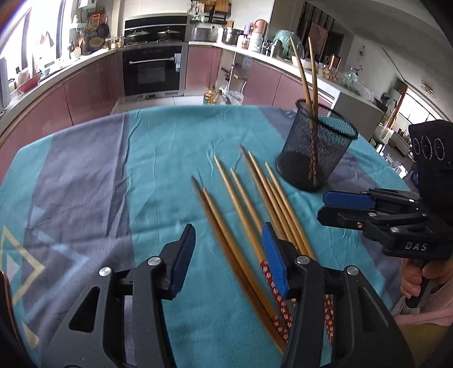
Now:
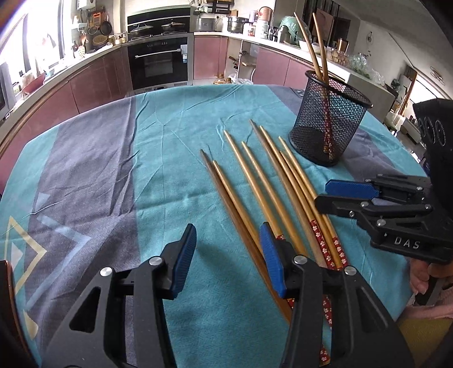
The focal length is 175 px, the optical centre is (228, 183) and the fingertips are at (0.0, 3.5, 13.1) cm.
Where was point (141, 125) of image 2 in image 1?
[134, 145]
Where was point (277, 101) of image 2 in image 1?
[266, 123]
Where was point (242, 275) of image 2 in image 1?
[230, 295]
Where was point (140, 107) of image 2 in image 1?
[133, 125]
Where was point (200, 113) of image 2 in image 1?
[192, 136]
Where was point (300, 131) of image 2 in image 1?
[287, 157]
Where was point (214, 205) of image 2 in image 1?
[204, 231]
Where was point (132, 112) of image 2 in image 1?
[125, 129]
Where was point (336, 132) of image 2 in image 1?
[323, 157]
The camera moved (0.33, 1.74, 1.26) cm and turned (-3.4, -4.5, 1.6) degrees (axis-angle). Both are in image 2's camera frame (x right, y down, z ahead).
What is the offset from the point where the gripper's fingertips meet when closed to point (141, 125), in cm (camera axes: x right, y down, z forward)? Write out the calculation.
In image 1: (134, 145)
Lens distortion: too large to triangulate
Depth ≈ 21.3 cm
Right of the camera ≈ -12.1 cm
Down from the camera ≈ -8.1 cm
Offset = (right, down, depth) - fingertips = (-12.1, -8.1, 21.3) - (0.0, 3.5, 13.1) = (-12.1, -11.6, 8.2) cm
Between the fingers? no
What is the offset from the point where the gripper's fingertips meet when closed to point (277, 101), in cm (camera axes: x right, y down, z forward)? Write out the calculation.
In image 1: (266, 123)
Lens distortion: too large to triangulate
Depth ≈ 28.6 cm
Right of the camera ≈ 9.1 cm
Down from the camera ≈ -15.0 cm
Offset = (right, down, depth) - fingertips = (9.1, -15.0, 28.6) - (0.0, 3.5, 13.1) = (9.1, -18.5, 15.5) cm
Between the fingers? no
